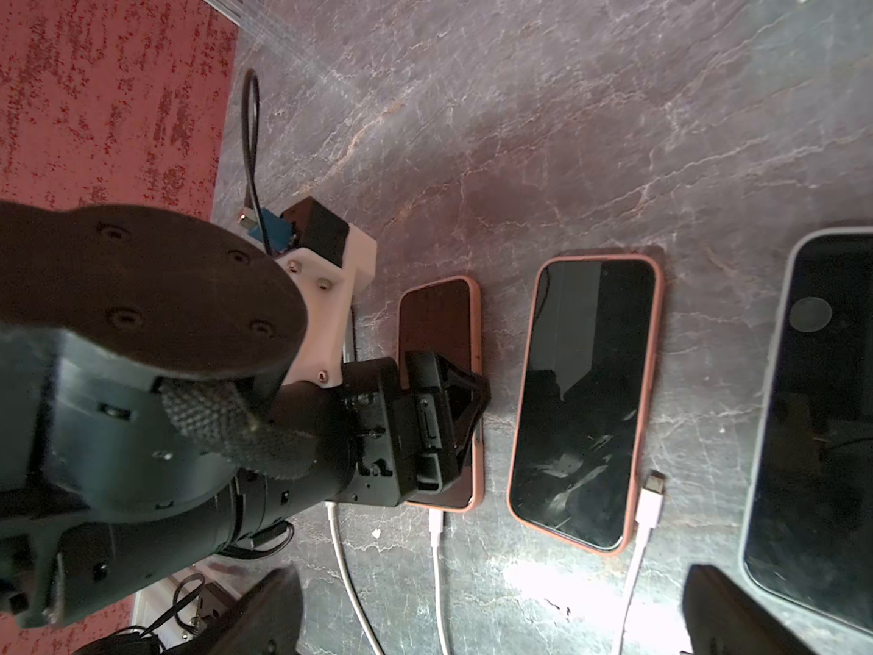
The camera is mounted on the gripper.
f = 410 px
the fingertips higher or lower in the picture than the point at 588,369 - lower
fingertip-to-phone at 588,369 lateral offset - right 56 mm
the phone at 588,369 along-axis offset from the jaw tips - 143 mm
